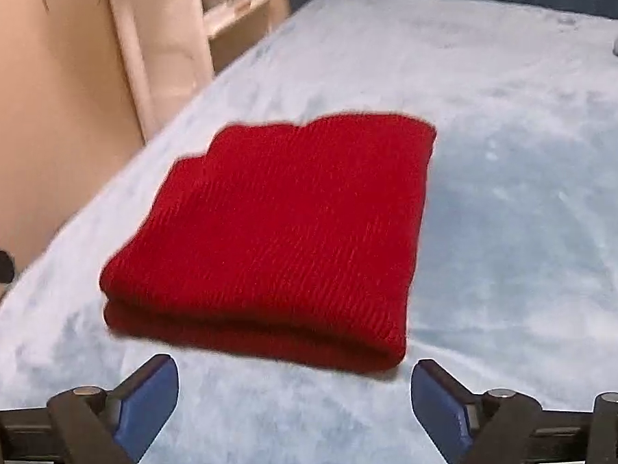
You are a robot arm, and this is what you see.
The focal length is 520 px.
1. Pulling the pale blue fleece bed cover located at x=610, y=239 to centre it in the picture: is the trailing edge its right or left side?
right
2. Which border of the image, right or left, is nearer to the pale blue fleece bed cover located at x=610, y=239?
right
